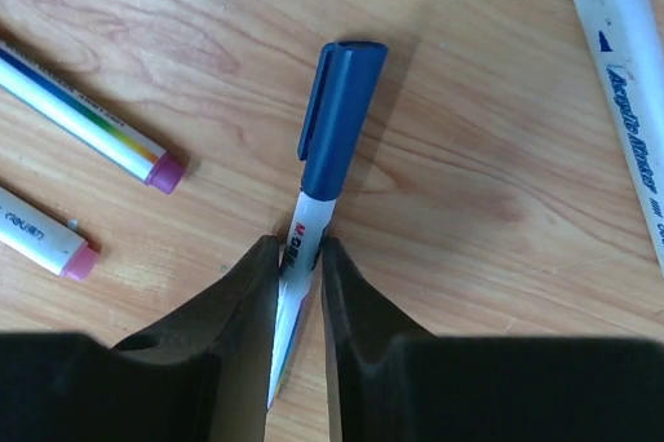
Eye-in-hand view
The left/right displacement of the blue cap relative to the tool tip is 1.0 cm right.
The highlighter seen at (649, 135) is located 9.3 cm from the end effector's fingertips.
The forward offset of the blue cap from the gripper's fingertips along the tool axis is 0.6 cm.
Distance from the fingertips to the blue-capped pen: 1.7 cm.
